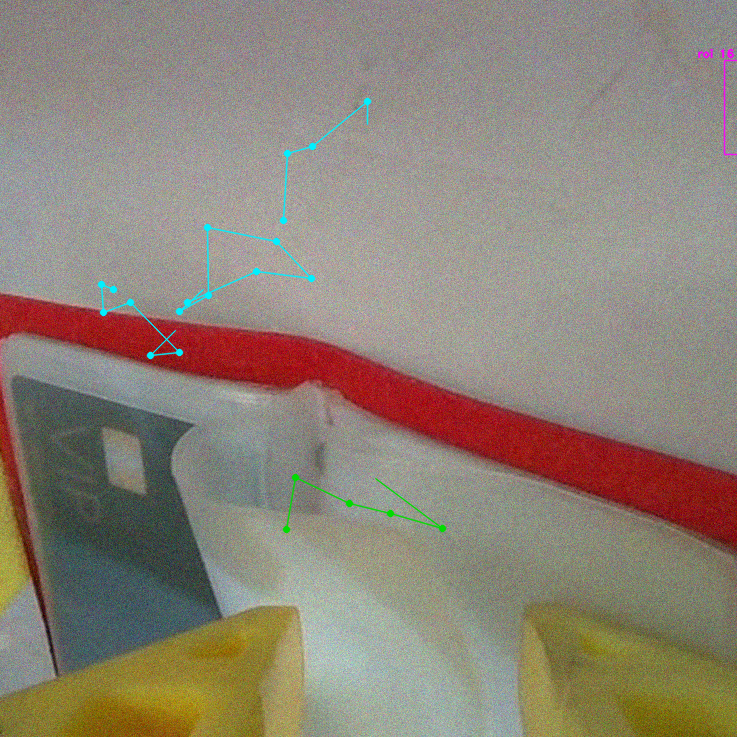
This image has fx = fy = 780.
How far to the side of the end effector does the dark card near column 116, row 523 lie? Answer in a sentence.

The horizontal offset in the image from the tool tip to the dark card near column 116, row 523 is 4.9 centimeters left.

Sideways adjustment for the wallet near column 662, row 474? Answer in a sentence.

Seen from the wrist camera, the wallet near column 662, row 474 is offset from the fingertips by 2.7 centimeters right.

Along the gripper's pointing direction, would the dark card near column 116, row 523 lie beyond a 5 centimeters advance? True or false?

false

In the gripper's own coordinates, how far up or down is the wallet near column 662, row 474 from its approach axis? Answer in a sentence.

The vertical component of the wallet near column 662, row 474's offset from the gripper axis, in the wrist image, is 2.4 centimeters up.

